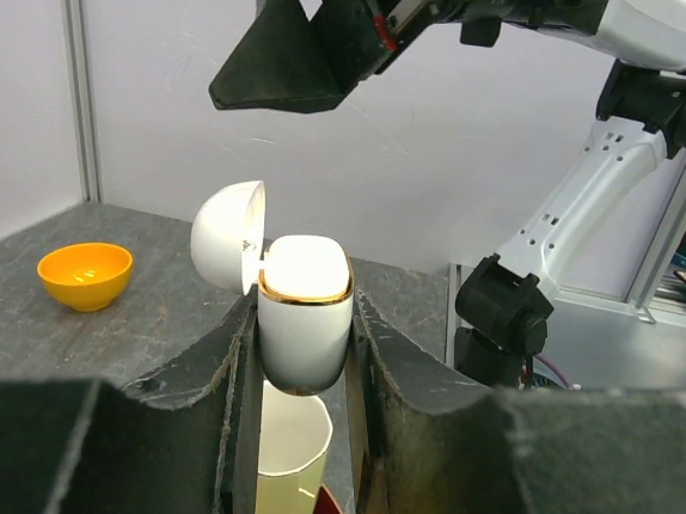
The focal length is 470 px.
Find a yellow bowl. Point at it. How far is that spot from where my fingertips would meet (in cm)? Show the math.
Where the fingertips would meet: at (307, 296), depth ≈ 14.9 cm
Yellow bowl: at (103, 263), depth ≈ 63.8 cm
Ahead = object depth − fingertip depth = 63.8 − 14.9 = 48.9 cm
Right of the fingertips ≈ -28.5 cm
Down from the fingertips ≈ 1.6 cm
Straight-line distance = √(ahead² + right² + down²) = √(48.9² + (-28.5)² + 1.6²) = 56.6 cm
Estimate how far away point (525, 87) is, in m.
0.688
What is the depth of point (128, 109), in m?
0.880
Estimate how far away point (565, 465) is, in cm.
3.1
